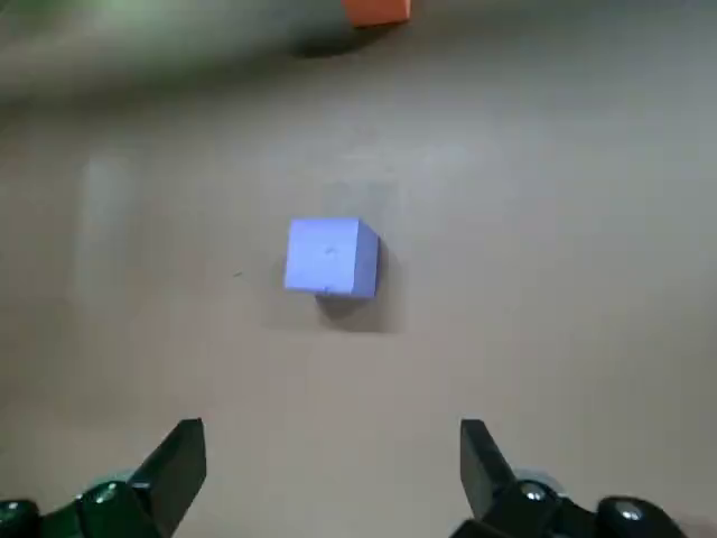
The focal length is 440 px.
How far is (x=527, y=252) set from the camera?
1.169 ft

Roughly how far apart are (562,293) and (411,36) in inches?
10.96

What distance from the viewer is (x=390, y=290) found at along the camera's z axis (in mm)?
385

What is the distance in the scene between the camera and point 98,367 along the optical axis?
46.5 cm

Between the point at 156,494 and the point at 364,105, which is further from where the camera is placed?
the point at 364,105

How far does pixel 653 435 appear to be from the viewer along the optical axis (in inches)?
12.26

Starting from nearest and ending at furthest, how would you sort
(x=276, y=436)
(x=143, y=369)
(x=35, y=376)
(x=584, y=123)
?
(x=584, y=123) → (x=276, y=436) → (x=143, y=369) → (x=35, y=376)

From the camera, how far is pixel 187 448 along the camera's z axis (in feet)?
0.407

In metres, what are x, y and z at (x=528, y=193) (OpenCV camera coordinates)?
(0.141, -0.065, 0.364)

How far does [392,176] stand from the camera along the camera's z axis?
1.314 feet

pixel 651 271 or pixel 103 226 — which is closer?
pixel 651 271

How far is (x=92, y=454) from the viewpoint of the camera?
45.0cm

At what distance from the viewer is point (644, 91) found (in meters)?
0.349

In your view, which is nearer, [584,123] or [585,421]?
[585,421]

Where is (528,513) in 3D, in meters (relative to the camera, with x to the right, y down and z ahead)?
(0.035, 0.050, 0.089)

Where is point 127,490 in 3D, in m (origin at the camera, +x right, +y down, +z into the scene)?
(-0.053, 0.050, 0.098)

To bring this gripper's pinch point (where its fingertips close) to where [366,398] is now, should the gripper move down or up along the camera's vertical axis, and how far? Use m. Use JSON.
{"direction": "down", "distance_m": 0.056}

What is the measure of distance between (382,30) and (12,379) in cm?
56.2

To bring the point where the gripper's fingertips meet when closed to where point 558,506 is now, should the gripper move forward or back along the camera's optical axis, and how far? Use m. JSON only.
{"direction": "back", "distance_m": 0.064}

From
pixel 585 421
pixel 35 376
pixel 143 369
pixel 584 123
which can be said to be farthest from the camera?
pixel 35 376

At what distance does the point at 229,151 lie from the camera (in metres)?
0.458

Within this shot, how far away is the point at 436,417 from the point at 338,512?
0.118 meters

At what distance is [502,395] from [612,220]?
0.538 ft

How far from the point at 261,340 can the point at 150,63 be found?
36.0 cm

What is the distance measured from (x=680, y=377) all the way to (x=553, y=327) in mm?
91

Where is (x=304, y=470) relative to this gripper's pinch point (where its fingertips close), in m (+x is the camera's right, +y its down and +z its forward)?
(-0.041, 0.122, 0.227)

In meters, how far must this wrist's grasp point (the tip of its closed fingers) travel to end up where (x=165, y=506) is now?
0.062
